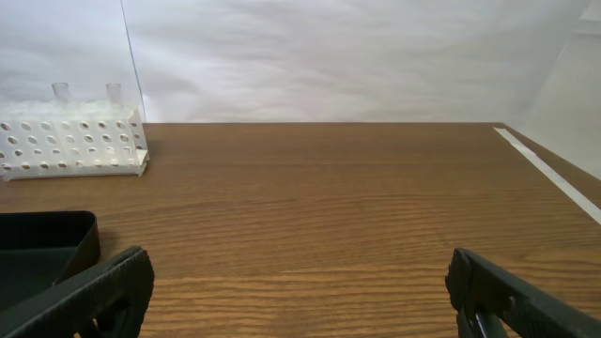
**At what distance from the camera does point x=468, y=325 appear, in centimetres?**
Its depth is about 8.7 cm.

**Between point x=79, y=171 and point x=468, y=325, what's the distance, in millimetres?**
roughly 494 mm

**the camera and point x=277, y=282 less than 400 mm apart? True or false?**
True.

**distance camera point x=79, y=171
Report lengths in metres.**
I'd say 0.427 m.

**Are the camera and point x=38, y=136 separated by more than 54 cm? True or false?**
False.

